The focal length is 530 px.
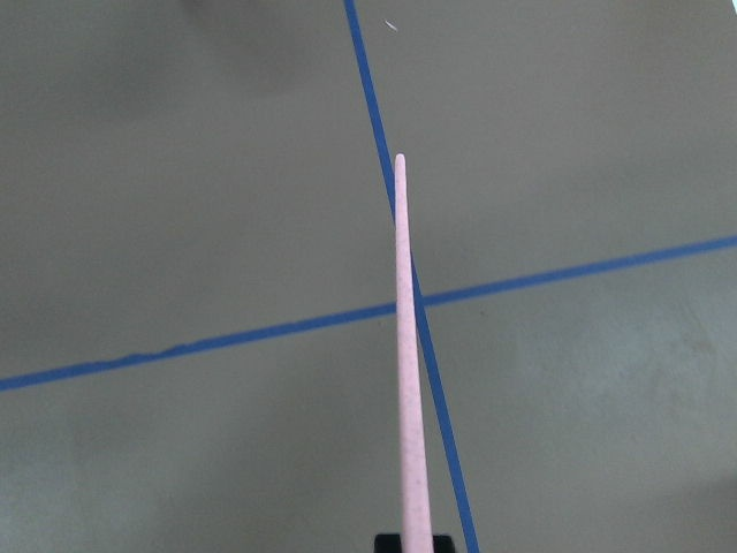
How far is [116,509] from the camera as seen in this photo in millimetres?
446

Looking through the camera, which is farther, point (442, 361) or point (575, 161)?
point (575, 161)

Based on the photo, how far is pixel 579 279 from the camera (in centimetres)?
50.1

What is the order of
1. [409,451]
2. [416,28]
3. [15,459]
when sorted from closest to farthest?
[409,451], [15,459], [416,28]

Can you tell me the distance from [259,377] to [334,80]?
0.959ft

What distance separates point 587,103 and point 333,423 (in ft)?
1.304

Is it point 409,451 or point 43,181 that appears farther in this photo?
point 43,181

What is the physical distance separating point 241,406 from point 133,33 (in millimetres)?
372

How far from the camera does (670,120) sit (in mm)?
534

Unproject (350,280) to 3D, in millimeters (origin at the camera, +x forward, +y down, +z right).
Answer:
(489, 5, -18)

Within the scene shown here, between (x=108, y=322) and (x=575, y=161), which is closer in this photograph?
(x=108, y=322)

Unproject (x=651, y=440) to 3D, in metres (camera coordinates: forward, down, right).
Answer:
(0.480, 0.150, 0.254)

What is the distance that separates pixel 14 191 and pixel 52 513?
285 millimetres

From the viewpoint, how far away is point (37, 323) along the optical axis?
1.533 ft

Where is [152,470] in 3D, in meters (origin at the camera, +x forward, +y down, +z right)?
(0.453, 0.167, -0.185)

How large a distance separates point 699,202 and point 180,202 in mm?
500

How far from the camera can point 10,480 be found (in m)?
0.445

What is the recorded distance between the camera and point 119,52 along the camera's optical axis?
0.513 meters

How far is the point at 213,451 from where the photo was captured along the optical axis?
45.9 cm

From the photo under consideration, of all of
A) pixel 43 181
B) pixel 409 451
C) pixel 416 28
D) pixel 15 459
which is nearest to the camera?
pixel 409 451

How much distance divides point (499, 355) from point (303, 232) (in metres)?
0.212

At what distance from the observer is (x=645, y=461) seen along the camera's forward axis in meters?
0.477

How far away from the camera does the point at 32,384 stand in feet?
1.502
